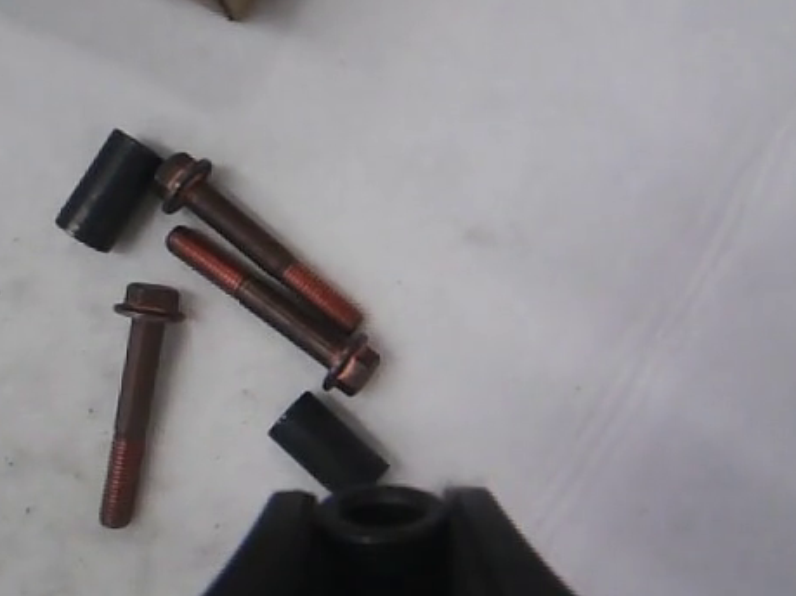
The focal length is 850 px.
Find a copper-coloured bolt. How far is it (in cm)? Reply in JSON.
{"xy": [351, 362], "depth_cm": 24.4}
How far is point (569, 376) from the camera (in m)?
0.26
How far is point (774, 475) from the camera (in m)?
0.25
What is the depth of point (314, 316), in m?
0.25
